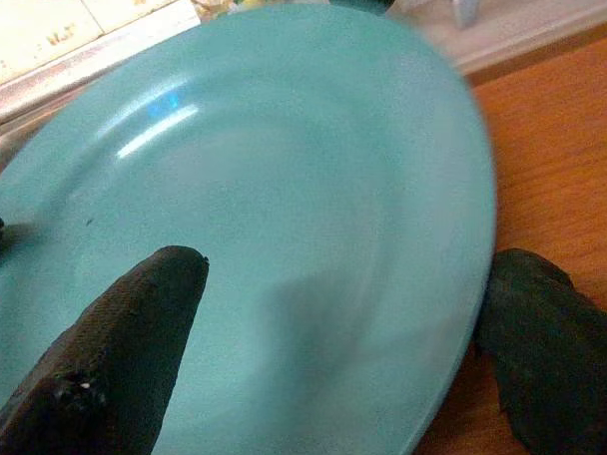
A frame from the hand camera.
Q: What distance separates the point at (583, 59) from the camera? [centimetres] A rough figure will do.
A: 18 centimetres, roughly.
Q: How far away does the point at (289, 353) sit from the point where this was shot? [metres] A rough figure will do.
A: Roughly 0.12 metres.
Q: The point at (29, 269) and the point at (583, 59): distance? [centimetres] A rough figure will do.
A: About 27 centimetres, straight-line.
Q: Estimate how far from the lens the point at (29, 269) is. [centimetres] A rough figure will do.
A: It's about 18 centimetres away.
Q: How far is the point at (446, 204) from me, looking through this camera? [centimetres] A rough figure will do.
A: Close to 10 centimetres.
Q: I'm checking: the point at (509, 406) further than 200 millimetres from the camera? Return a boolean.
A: False
